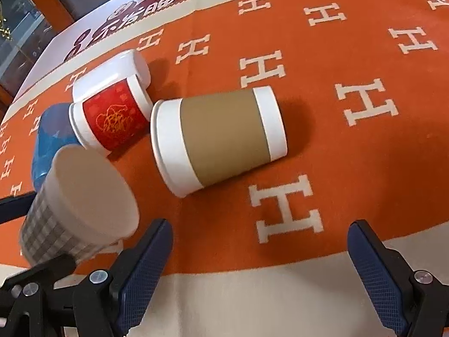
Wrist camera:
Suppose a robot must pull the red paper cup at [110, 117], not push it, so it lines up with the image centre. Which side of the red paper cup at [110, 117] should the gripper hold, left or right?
Right.
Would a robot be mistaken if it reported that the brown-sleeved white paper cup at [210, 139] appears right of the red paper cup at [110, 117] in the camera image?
No.
